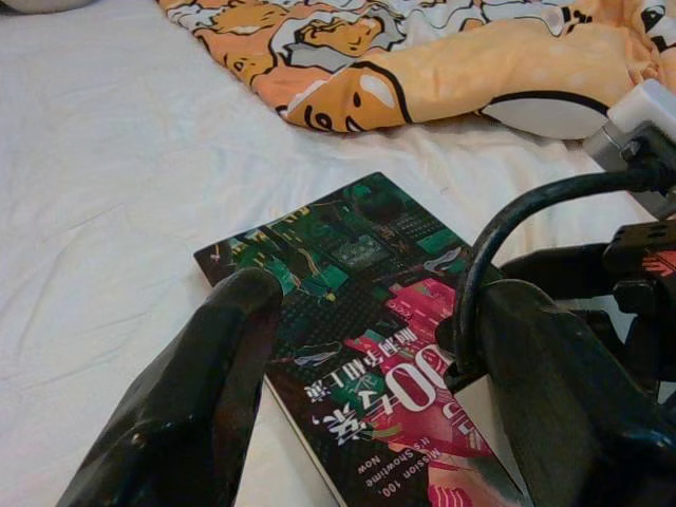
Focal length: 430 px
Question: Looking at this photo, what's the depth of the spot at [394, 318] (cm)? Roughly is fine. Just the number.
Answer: 22

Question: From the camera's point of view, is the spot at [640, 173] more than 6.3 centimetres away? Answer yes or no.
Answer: Yes

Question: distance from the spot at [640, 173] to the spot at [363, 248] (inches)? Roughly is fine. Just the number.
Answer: 6

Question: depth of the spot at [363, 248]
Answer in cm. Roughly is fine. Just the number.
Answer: 25

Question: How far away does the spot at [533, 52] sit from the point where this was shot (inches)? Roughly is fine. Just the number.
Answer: 13

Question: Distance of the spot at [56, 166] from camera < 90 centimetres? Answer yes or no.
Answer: Yes

